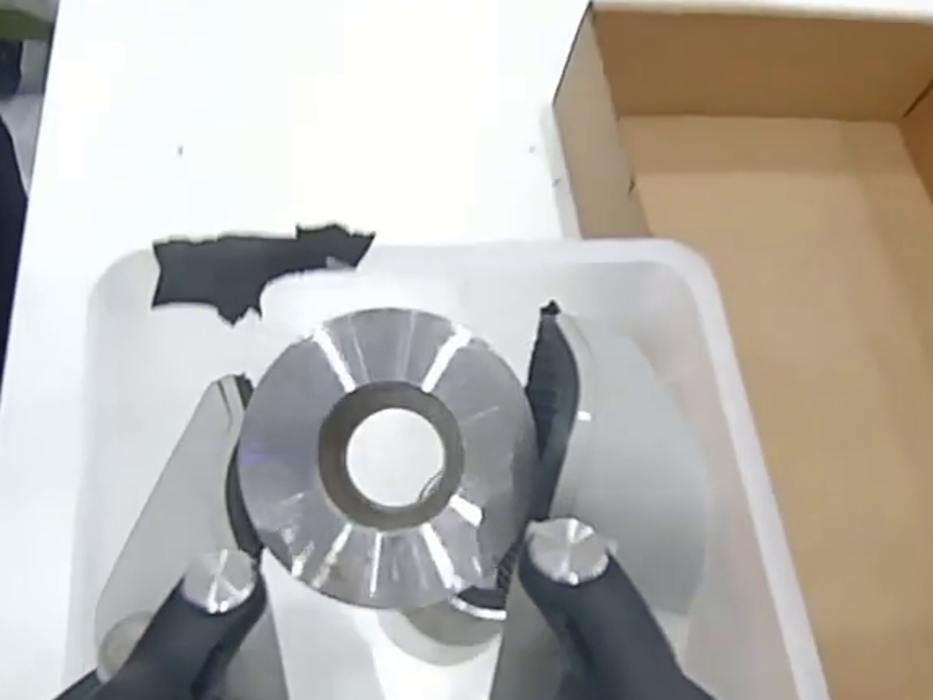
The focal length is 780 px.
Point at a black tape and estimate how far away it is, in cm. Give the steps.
Pixel: (253, 268)
Edge pixels: (156, 285), (353, 268)
Span in pixels = √((353 − 156)² + (285 − 268)²) = 198 px
True span ≈ 6.2 cm
Depth = focal length × true span ÷ span in pixels = 780 × 6.2 ÷ 198 = 24.4 cm
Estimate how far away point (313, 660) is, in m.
0.281
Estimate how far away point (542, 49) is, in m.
0.431
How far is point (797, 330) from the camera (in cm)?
35.8
